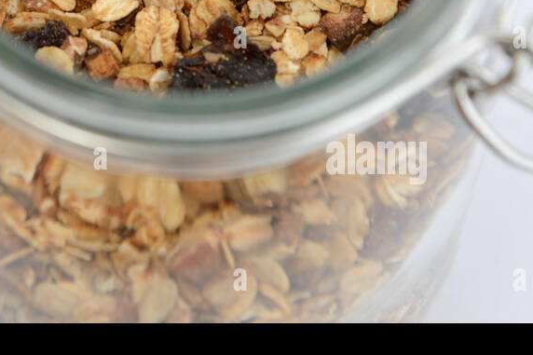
Between the surface at <192, 133> and the dried fruit piece @ <223, 61>, how much farther out is the latter (cm)? The dried fruit piece @ <223, 61> sits 4.5 centimeters further back.
Need depth of the jar neck from the camera. Answer in cm. Roughly 24.2 centimeters from the viewpoint.
Guess how far the metal clasp @ <530, 50> is from the lens. Answer in cm. It's about 25.3 centimeters away.
